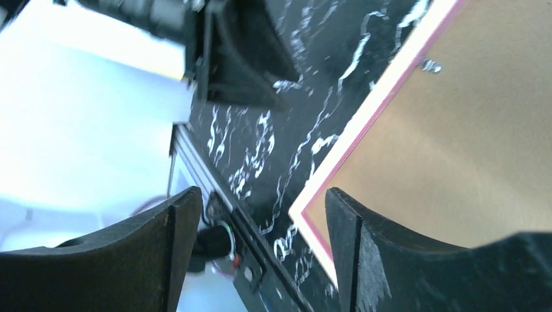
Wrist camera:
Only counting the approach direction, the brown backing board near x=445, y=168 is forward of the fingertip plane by 0.054 m.
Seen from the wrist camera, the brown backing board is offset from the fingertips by 0.144 m to the right.
